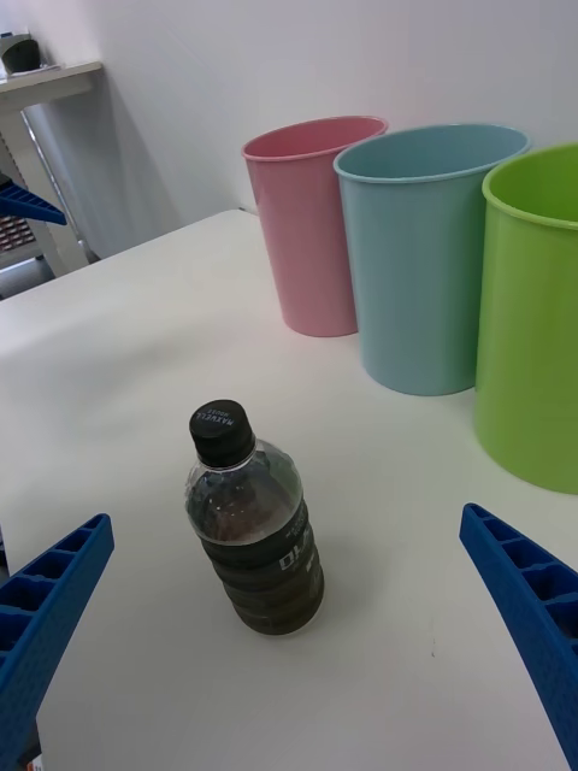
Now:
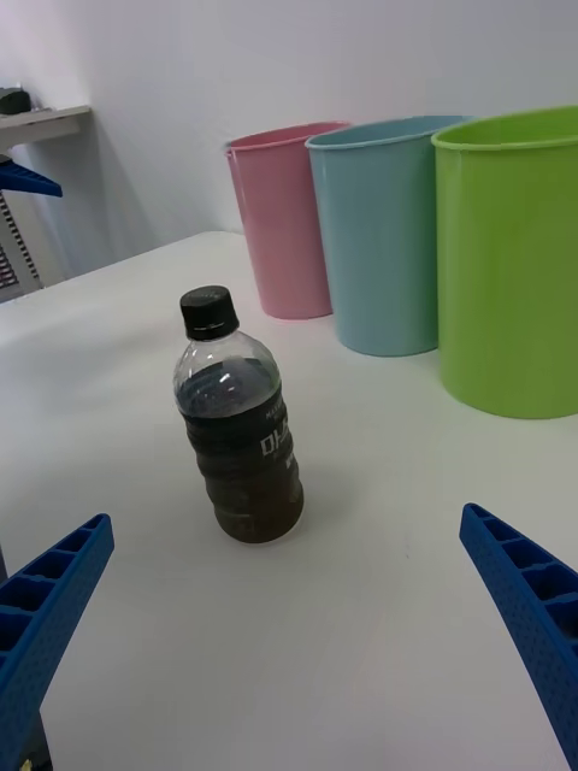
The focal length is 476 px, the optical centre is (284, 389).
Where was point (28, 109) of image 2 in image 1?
[37, 62]
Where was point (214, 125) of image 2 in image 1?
[234, 97]
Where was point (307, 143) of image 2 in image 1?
[336, 165]
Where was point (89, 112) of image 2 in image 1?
[101, 69]
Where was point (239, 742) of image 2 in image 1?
out of view
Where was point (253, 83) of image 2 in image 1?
[276, 55]
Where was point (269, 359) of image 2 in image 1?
[288, 473]
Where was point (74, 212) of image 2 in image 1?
[89, 171]
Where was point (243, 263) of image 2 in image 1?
[264, 256]
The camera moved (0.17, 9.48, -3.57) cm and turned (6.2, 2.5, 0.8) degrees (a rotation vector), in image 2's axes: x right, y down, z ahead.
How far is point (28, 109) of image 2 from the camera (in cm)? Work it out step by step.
Same point in image 1: (37, 62)
Lens distortion: too large to triangulate
Estimated depth ≈ 199.1 cm
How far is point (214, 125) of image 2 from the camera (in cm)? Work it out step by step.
Same point in image 1: (234, 97)
Lens distortion: small
With the camera's turn undone = (234, 97) rotated by (-6.2, -2.5, -0.8) degrees = (213, 163)
Parallax in y = 163 − 125 = 38 px
Pixels from centre = 163 − 389 = -226 px
Depth = (focal length × move down − pixels from centre × move ahead) ÷ parallax = (476 × 9.48 − (-226) × (-3.57)) ÷ 38 = (4512.48 − 806.82) ÷ 38 = 3705.66 ÷ 38 = 97.5 cm
